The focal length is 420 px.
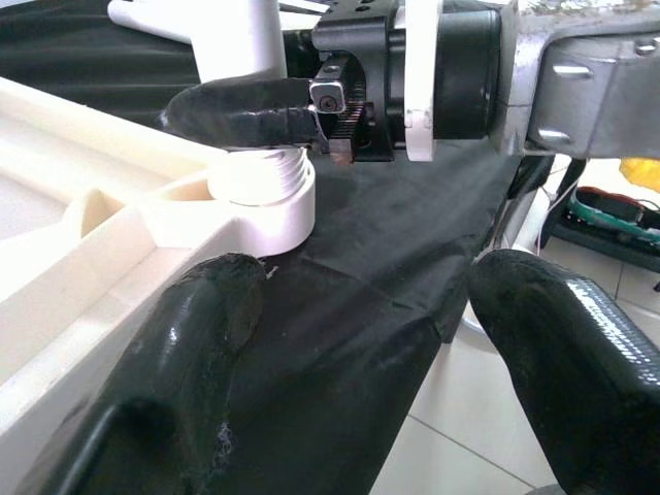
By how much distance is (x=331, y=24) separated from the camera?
140mm

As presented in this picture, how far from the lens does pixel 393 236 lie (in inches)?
11.23

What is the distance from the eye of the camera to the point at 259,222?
0.222 m

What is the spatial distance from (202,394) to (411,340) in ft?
0.597

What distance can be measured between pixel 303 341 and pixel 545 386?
159 mm

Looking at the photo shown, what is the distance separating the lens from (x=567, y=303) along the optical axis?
0.223 ft

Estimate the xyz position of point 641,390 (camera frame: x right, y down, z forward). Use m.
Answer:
(0.042, 0.019, 0.057)

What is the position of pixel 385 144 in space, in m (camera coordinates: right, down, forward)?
(0.019, -0.038, 0.155)

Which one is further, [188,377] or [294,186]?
[294,186]

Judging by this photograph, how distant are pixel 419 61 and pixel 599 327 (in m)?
0.101

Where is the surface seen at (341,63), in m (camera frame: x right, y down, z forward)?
(0.002, -0.061, 0.138)

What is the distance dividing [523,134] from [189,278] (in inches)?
4.77

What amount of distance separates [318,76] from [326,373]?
137mm

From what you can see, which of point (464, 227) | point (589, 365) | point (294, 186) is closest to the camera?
point (589, 365)

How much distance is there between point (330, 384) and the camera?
203mm

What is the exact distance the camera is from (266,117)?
15.0 cm

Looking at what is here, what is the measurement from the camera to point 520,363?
0.079 meters

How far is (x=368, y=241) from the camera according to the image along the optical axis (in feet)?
0.923

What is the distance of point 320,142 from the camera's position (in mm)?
155

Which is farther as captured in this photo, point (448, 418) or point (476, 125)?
point (448, 418)

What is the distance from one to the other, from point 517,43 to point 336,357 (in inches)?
6.14

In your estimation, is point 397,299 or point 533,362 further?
point 397,299

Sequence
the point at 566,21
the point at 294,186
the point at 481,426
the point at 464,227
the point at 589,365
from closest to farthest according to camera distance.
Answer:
the point at 589,365 < the point at 566,21 < the point at 294,186 < the point at 464,227 < the point at 481,426
